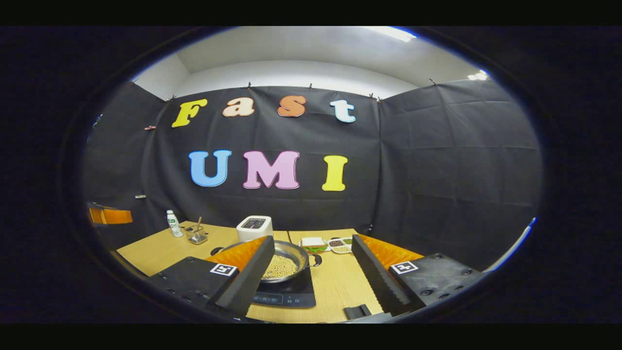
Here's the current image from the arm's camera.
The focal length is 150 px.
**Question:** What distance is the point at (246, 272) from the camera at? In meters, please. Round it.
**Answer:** 0.07 m, roughly.

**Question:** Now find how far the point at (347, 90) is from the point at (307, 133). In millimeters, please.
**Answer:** Best guess: 628 mm.

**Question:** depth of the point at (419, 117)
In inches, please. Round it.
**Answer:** It's roughly 25 in from the lens.

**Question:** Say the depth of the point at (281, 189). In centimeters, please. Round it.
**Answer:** Estimated at 98 cm.

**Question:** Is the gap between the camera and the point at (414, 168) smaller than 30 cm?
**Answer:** No.

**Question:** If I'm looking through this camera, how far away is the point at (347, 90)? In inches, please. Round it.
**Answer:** 38 in or so.

